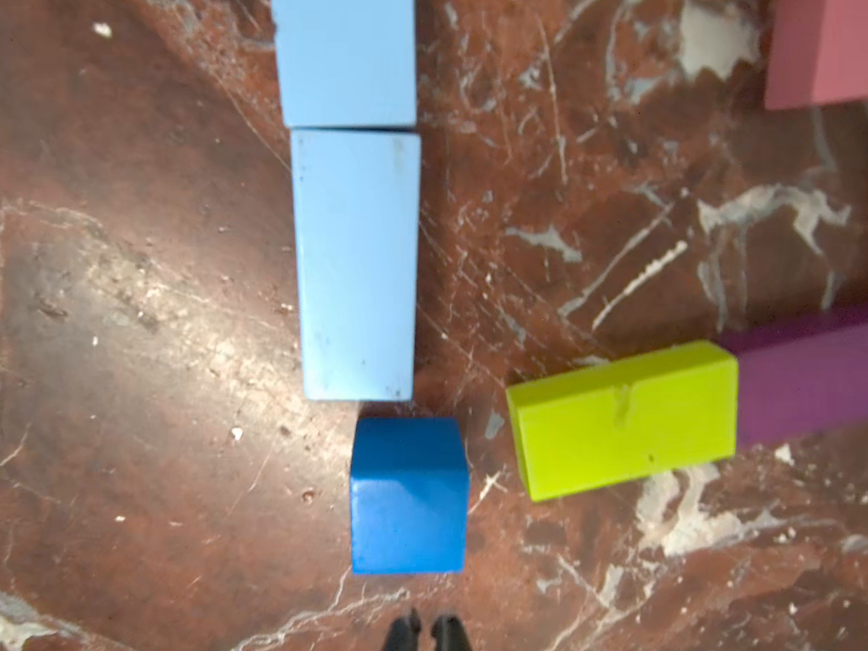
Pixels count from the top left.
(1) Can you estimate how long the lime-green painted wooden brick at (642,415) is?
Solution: 6.3 cm
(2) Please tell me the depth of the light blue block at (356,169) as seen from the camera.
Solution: 10.6 cm
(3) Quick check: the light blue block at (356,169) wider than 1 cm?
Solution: Yes
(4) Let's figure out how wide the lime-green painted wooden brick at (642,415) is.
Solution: 3.2 cm
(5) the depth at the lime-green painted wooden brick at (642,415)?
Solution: 13.2 cm
